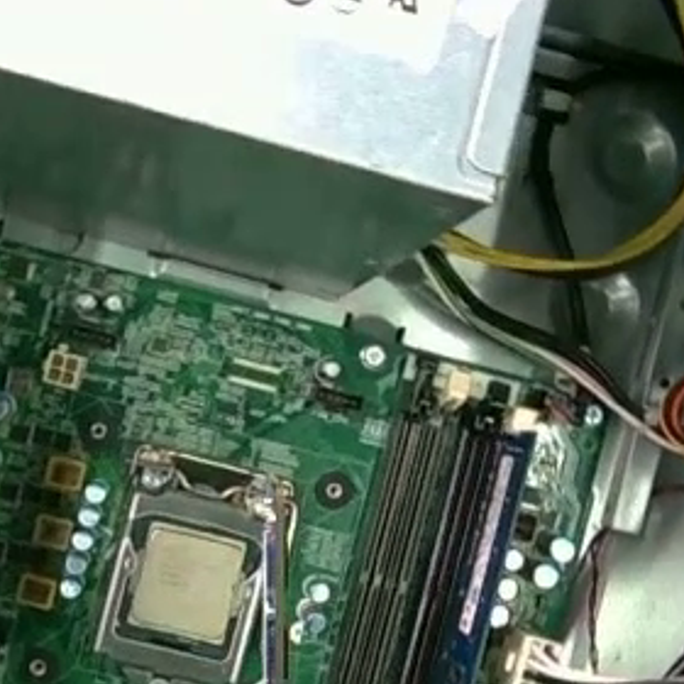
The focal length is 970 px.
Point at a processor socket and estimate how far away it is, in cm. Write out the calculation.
Location: (181, 599)
Edge pixels: (161, 675), (214, 461)
Size in the image = √((214 − 161)² + (675 − 461)²) = 220 px
True size ≈ 6.7 cm
Depth = focal length × true size ÷ size in the image = 970 × 6.7 ÷ 220 = 29.5 cm
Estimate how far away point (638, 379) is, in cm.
31.6
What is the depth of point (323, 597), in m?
0.295
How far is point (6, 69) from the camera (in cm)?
15.6
